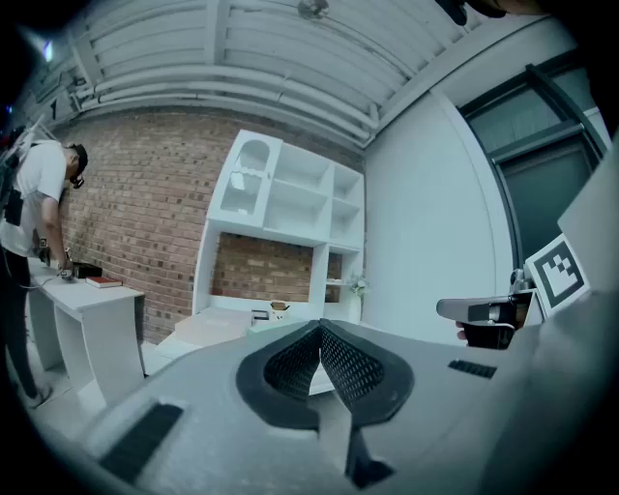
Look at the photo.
does the camera sit more than 600 millimetres from point (230,122)
Reply YES or NO.
=> YES
How far back from the lens is point (427,286) in millimeters? A rough figure will do.
=> 830
quick check: point (195,299) or point (415,161) closer to cam?
=> point (195,299)
How far into the scene is point (257,131), counting from the camera in millimeters? A rough figure will do.
=> 1128
Distance from point (427,286) to point (195,299) in millimeters? A rough figure will do.
=> 1379
Report the point-to-point distance between point (344,269) and point (415,161). Give it in millimeters. A rough figure will do.
=> 1108
Quick check: how far is point (230,122) from point (391,189) in millimeters? A rough figure will do.
=> 1665
please estimate depth for point (344,269)
Give it in millimeters. A rough figure will do.
=> 1168
